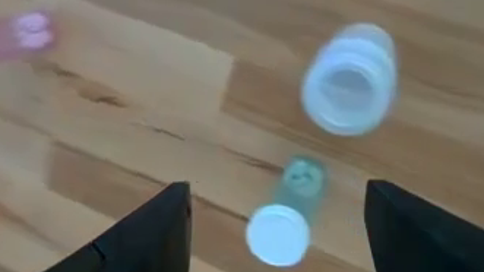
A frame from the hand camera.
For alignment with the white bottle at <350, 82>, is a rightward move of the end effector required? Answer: Yes
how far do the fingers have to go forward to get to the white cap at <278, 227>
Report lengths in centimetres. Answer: Roughly 7.4 centimetres ahead of the tips.
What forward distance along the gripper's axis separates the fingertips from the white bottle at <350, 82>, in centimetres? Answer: I'd say 6.9 centimetres.
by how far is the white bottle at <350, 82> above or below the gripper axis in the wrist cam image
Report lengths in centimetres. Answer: That's 0.8 centimetres up, gripper frame.
